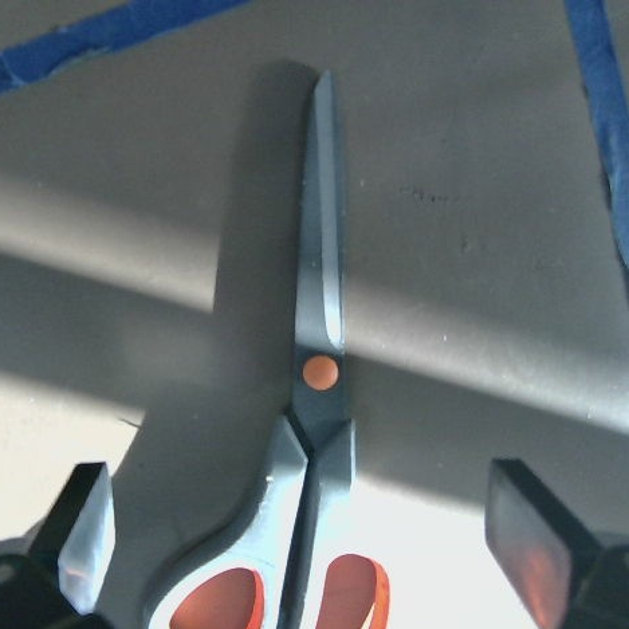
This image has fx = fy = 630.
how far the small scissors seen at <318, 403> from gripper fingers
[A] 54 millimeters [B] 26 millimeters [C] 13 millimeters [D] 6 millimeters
B
